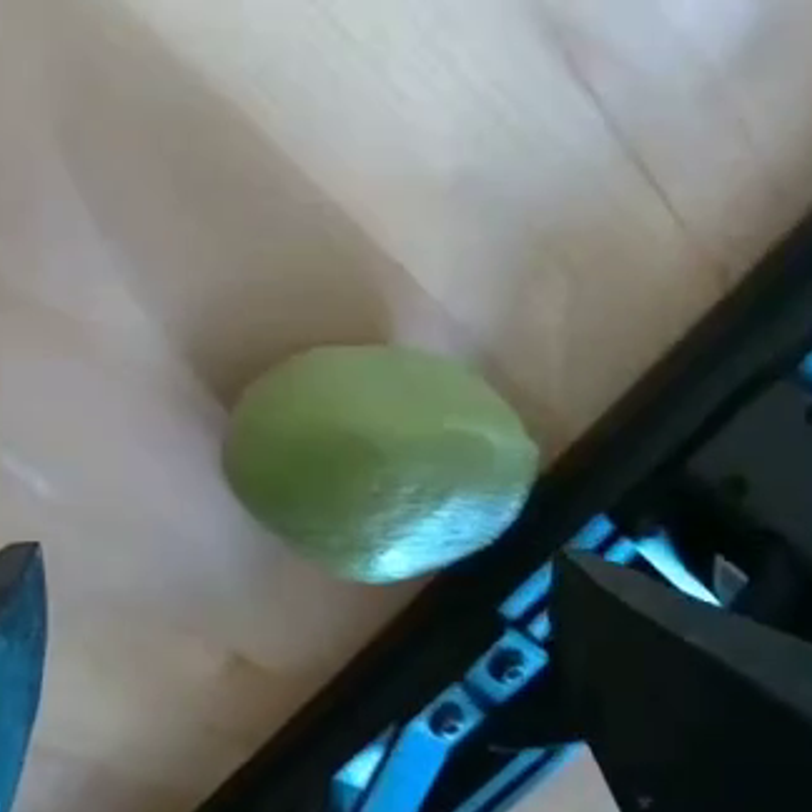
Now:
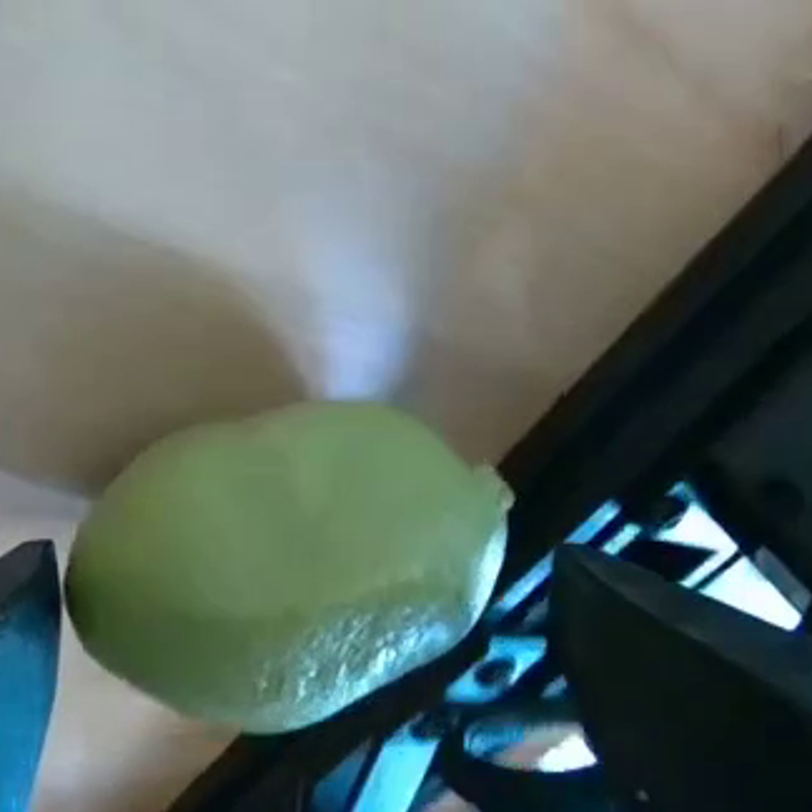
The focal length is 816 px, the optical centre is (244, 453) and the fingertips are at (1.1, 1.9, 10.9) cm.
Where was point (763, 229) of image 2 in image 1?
[716, 330]
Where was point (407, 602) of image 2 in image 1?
[475, 470]
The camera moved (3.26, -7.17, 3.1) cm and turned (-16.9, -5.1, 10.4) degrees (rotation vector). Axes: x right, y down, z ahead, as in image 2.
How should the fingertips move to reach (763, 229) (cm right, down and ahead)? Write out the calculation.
Same point in image 1: (716, 330)
Lens distortion: small
Corrected for the turn = (716, 330) rotated by (16.9, 5.1, -10.4) degrees = (822, -62)
Disparity in y = -62 - 229 = -291 px
Pixels from centre = -62 - 453 = -515 px
Depth = (focal length · move down - pixels from centre · move ahead) / disparity = (816 · (-7.17) - (-515) · 3.1) / (-291) = (-5850.72 - (-1596.5)) / (-291) = -4254.22 / (-291) = 14.6 cm
Right of the camera = (x - centre x) · depth / focal length = (763 - 244) · 14.6 / 816 = 9.3 cm
Down from the camera = (y - centre y) · depth / focal length = (229 - 453) · 14.6 / 816 = -4.0 cm
Offset = (right, down, depth) - fingertips = (9.3, -4.0, 14.6) - (1.1, 1.9, 10.9) = (8.2, -5.9, 3.7) cm
Would closing now pinch that exact spot? no
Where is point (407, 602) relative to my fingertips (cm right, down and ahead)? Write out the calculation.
Same point in image 1: (475, 470)
Lens distortion: small
Corrected for the turn = (475, 470) rotated by (16.9, 5.1, -10.4) degrees = (545, 168)
Disparity in y = 168 - 602 = -434 px
Pixels from centre = 168 - 453 = -285 px
Depth = (focal length · move down - pixels from centre · move ahead) / disparity = (816 · (-7.17) - (-285) · 3.1) / (-434) = (-5850.72 - (-883.5)) / (-434) = -4967.22 / (-434) = 11.4 cm
Right of the camera = (x - centre x) · depth / focal length = (407 - 244) · 11.4 / 816 = 2.3 cm
Down from the camera = (y - centre y) · depth / focal length = (602 - 453) · 11.4 / 816 = 2.1 cm
Offset = (right, down, depth) - fingertips = (2.3, 2.1, 11.4) - (1.1, 1.9, 10.9) = (1.2, 0.2, 0.5) cm
Would closing now pinch that exact spot? yes
